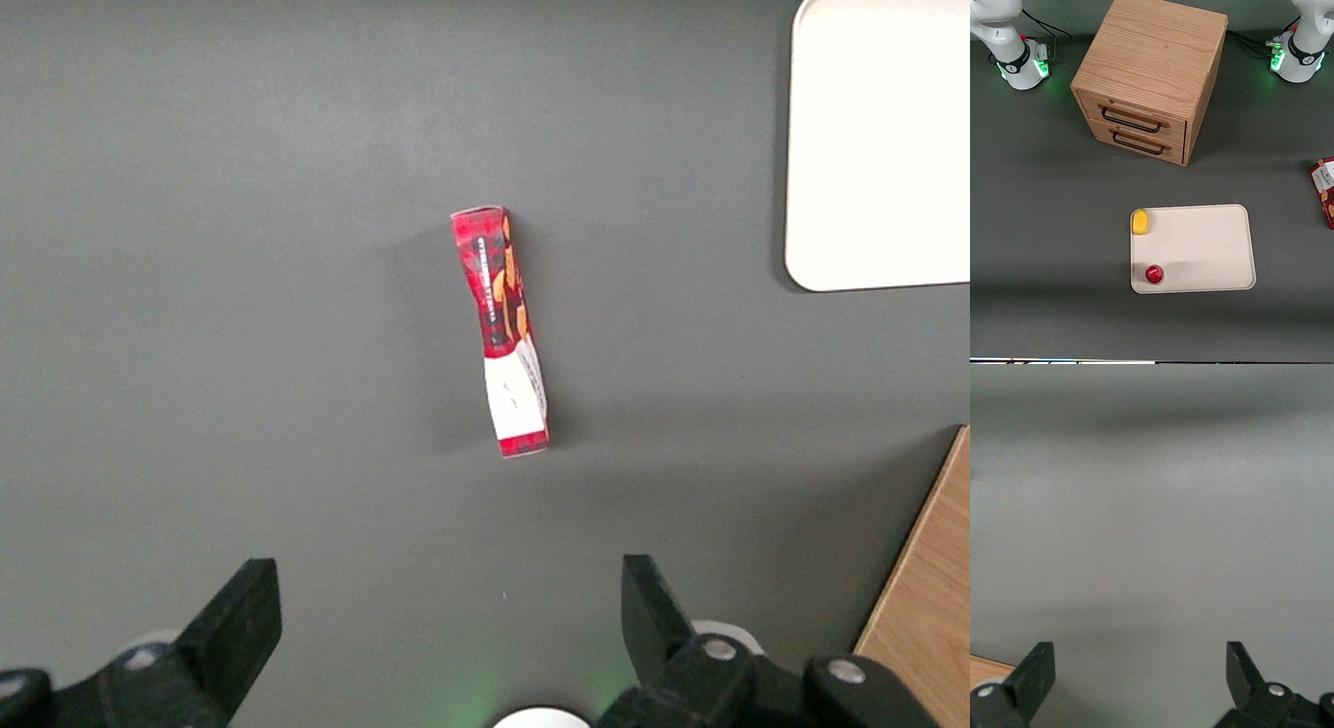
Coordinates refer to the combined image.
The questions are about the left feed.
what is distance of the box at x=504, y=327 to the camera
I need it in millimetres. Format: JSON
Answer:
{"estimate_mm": 495}
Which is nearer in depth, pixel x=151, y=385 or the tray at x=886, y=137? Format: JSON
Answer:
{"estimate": "tray at x=886, y=137"}
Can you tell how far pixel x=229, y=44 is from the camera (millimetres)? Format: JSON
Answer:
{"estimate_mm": 540}
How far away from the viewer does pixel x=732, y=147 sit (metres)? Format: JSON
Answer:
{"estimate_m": 0.54}
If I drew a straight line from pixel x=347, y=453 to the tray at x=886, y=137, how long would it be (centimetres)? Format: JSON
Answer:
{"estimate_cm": 60}
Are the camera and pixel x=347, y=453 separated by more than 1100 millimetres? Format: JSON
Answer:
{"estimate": false}
